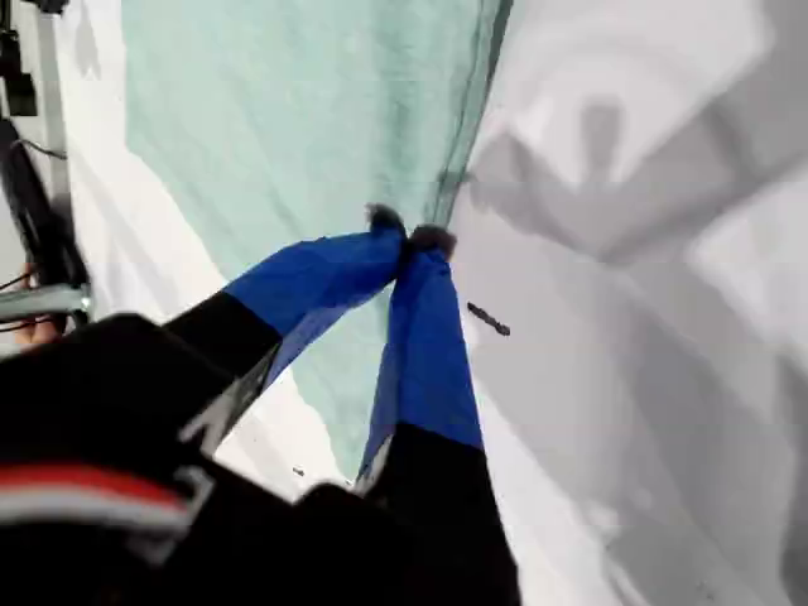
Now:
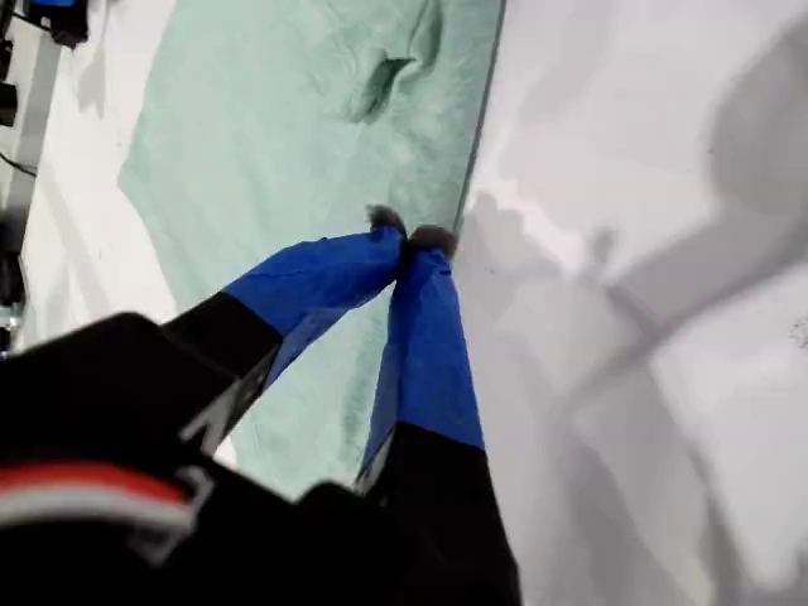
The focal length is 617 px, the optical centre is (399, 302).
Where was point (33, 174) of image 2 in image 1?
[65, 157]
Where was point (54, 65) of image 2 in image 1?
[52, 38]
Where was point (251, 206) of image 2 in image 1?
[242, 125]
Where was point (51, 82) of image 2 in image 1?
[55, 58]
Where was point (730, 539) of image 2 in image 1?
out of view
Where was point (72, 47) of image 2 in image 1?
[60, 12]
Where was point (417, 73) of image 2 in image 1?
out of view
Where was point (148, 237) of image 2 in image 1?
[165, 189]
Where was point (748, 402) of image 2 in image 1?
out of view
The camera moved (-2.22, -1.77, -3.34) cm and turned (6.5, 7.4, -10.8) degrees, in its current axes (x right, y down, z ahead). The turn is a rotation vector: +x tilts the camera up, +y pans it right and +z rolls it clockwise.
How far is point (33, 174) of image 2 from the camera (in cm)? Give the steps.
Same point in image 1: (65, 157)
Lens distortion: small
Corrected for the turn = (65, 157) rotated by (-6.5, -7.4, 10.8) degrees = (-6, 150)
Shift in x = -6 − 33 = -39 px
Pixels from centre = -6 − 399 = -405 px
Depth = (focal length × move right − pixels from centre × move ahead) / shift = (617 × (-2.22) − (-405) × (-3.34)) / (-39) = (-1369.74 − 1352.7) / (-39) = -2722.44 / (-39) = 69.8 cm
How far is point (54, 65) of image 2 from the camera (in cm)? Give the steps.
Same point in image 1: (52, 38)
Lens distortion: small
Corrected for the turn = (52, 38) rotated by (-6.5, -7.4, 10.8) degrees = (12, 31)
Shift in x = 12 − 54 = -42 px
Pixels from centre = 12 − 399 = -387 px
Depth = (focal length × move right − pixels from centre × move ahead) / shift = (617 × (-2.22) − (-387) × (-3.34)) / (-42) = (-1369.74 − 1292.58) / (-42) = -2662.32 / (-42) = 63.4 cm
